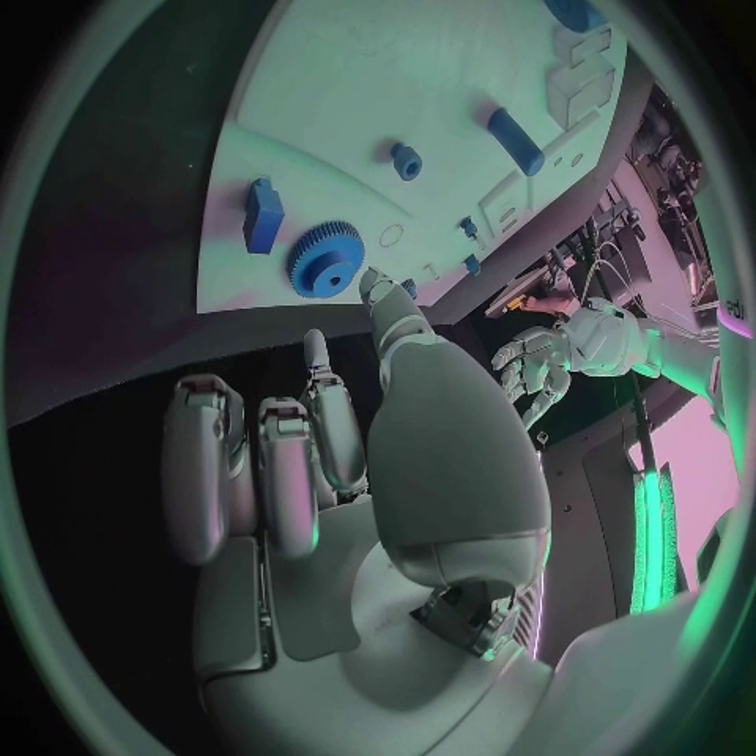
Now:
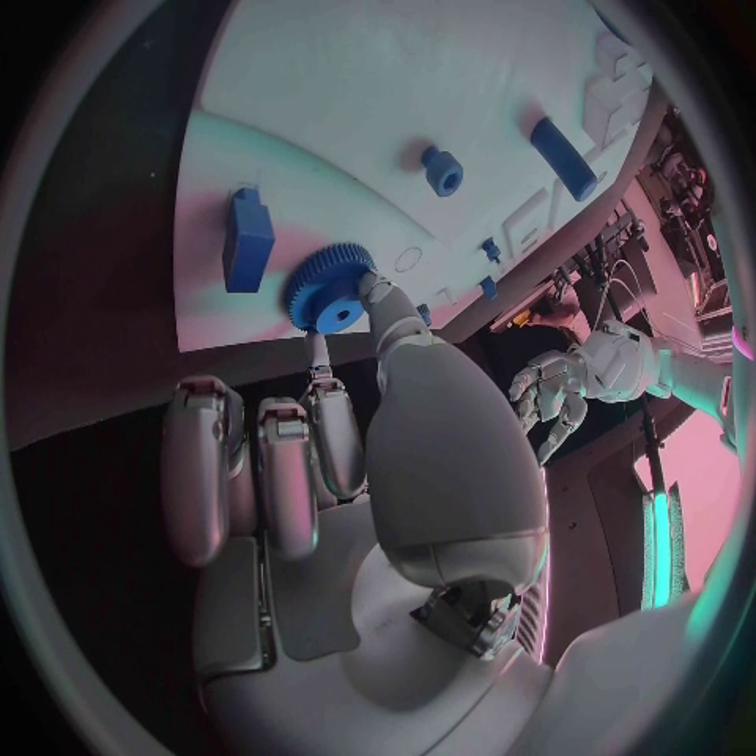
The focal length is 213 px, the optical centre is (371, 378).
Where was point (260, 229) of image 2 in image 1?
[274, 206]
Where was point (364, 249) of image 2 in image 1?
[352, 226]
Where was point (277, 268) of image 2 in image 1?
[284, 238]
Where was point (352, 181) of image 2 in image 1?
[339, 173]
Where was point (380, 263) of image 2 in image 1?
[366, 238]
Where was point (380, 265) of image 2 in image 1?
[366, 240]
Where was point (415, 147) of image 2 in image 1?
[385, 144]
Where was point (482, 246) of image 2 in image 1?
[460, 224]
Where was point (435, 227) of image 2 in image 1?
[410, 206]
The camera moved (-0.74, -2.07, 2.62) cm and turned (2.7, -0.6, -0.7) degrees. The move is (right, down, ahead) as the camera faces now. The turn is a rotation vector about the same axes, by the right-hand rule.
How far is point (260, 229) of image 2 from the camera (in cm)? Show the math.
In image 1: (274, 206)
Lens distortion: too large to triangulate
Depth ≈ 5.4 cm
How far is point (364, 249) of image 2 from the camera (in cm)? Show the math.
In image 1: (352, 226)
Lens distortion: too large to triangulate
Depth ≈ 11.8 cm
